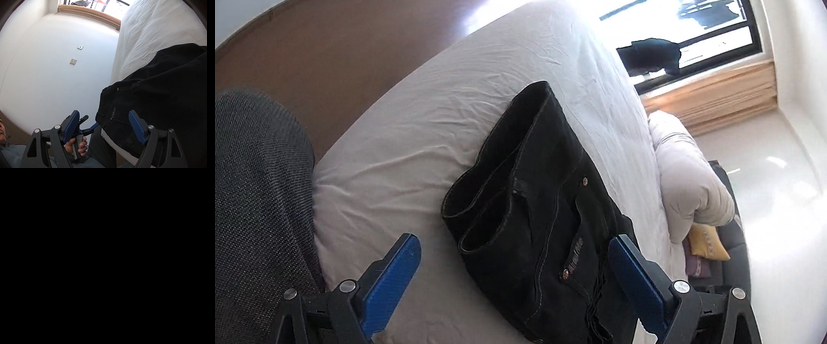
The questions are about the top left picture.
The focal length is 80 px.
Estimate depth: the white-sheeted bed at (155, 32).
17 cm
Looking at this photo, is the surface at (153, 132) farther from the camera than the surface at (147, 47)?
No
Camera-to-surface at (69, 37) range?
107 cm
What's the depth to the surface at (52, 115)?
79 cm
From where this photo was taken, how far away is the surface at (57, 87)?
88 cm
